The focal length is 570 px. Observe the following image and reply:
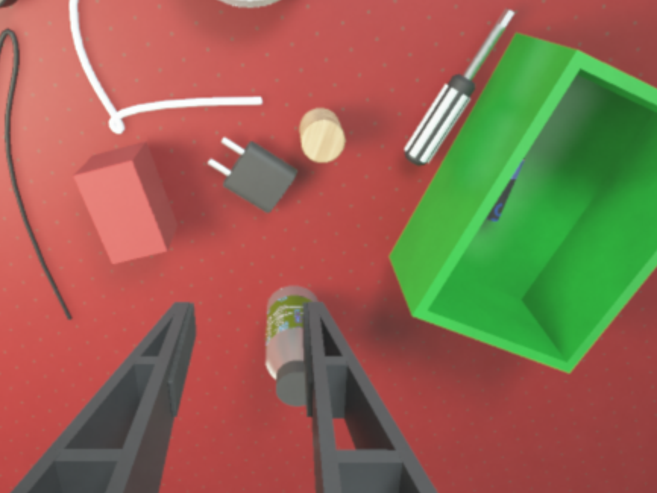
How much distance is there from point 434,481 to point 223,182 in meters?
0.378

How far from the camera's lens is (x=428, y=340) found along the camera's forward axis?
508mm

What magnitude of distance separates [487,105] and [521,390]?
277mm

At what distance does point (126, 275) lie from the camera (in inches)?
17.92

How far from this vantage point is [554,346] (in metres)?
0.434

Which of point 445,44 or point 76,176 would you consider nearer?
point 76,176

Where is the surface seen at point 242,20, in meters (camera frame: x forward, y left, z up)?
(0.379, 0.058, 0.151)

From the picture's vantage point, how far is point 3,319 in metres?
0.463

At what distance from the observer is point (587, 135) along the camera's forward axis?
0.434m

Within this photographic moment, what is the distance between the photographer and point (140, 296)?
46.5 cm

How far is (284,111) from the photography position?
16.09 inches

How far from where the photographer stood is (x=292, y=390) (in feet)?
1.280

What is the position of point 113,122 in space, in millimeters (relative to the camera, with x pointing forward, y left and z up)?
(396, 153, 89)

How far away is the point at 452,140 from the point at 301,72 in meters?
0.122

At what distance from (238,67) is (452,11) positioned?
0.147m
